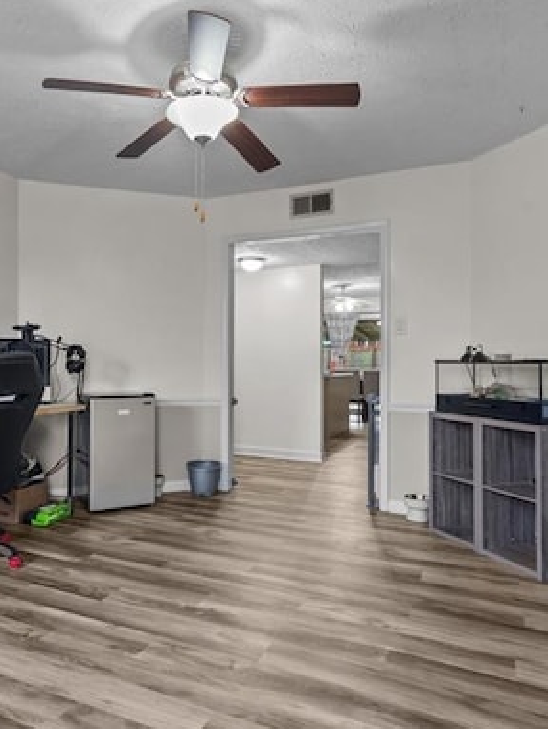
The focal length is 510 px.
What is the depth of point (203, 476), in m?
4.38
